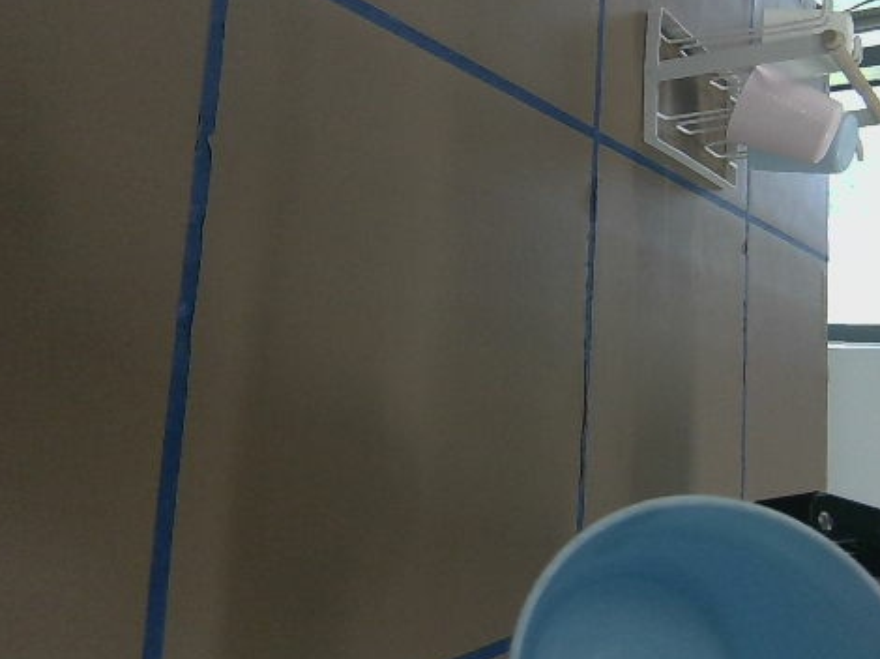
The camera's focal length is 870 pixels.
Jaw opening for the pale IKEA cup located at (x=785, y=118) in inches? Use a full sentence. The pale IKEA cup located at (x=785, y=118) has a width of 3.5 in.
